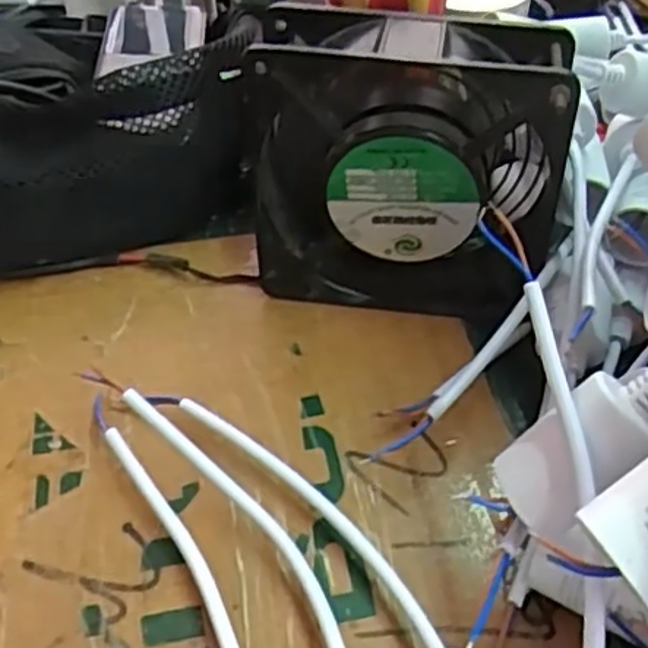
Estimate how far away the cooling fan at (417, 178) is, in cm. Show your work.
Edge pixels: (246, 117), (576, 117)
Real span ≈ 13.5 cm
Span in the image = 576 − 246 = 330 px
Focal length ≈ 820 px
Distance from the camera = focal length × real span ÷ span in the image = 820 × 13.5 ÷ 330 = 33.5 cm
